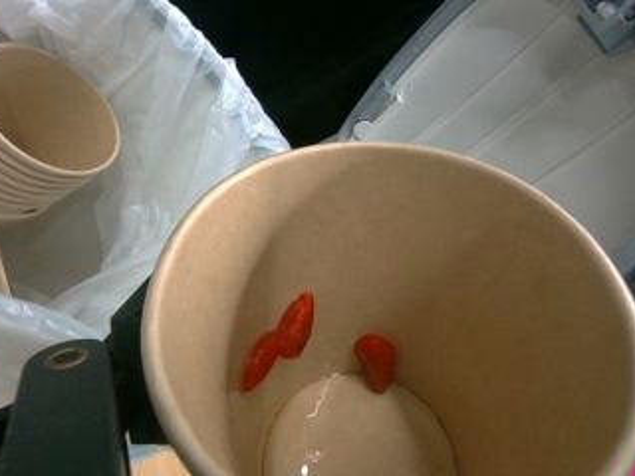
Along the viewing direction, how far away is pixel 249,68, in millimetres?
1592
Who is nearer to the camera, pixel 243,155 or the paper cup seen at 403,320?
paper cup seen at 403,320
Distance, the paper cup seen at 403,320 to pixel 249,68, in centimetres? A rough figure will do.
163
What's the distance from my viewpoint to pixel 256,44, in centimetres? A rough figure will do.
154
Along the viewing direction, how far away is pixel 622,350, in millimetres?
64
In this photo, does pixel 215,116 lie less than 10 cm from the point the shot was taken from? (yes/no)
no
